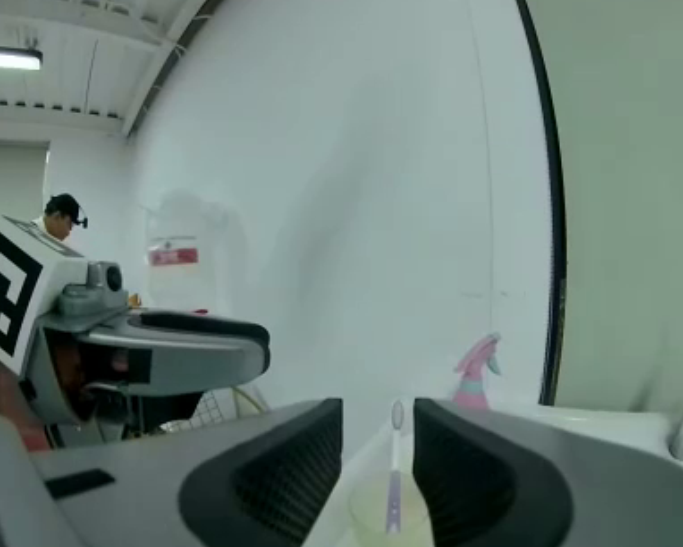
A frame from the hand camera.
Taking depth into account, the surface at 392,186 and the surface at 183,58 are 93 inches apart.
From the lens, the surface at 428,138 is about 19 inches away.
The surface at 310,129 lies at a distance from the surface at 263,127 of about 10 inches.
The surface at 583,378 lies at a distance from the surface at 573,170 of about 18 inches.
Of the surface at 583,378 and the surface at 310,129, the one farther from the camera is the surface at 310,129.
